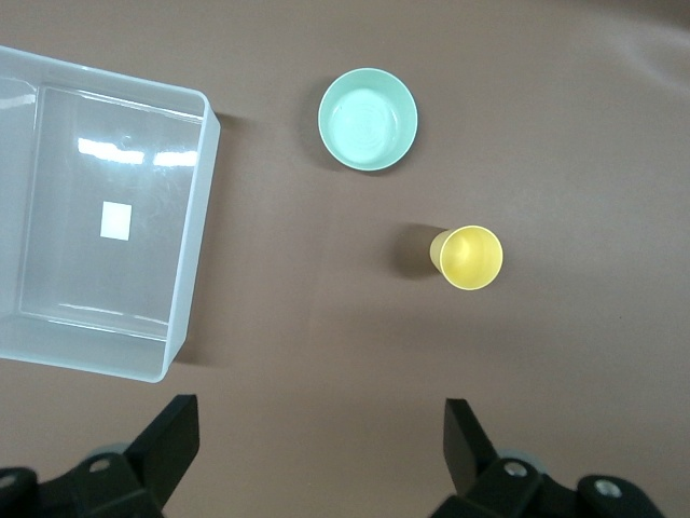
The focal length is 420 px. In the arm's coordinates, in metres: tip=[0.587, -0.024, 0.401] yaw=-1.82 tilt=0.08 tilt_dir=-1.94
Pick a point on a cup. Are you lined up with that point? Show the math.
Cup: at (466, 254)
Spot straight below the gripper: (317, 281)
Offset right in the image ≈ 0.202 m
Offset up in the image ≈ 0.032 m
Image right, in the arm's axes = (cos(yaw), sin(yaw)) = (cos(-1.82), sin(-1.82)) = (-0.247, -0.969)
Image up, in the arm's axes = (-sin(yaw), cos(yaw)) = (0.969, -0.247)
Move = offset right · image right + offset up · image up = 0.202 · (-0.247, -0.969) + 0.032 · (0.969, -0.247) = (-0.019, -0.204) m
Goal = tip + move = (0.587, -0.024) + (-0.019, -0.204) = (0.568, -0.228) m
Distance to move = √((-0.019)² + (-0.204)²) = 0.205 m
Lined up (within 0.02 m)? 0.205 ≥ 0.02, so no
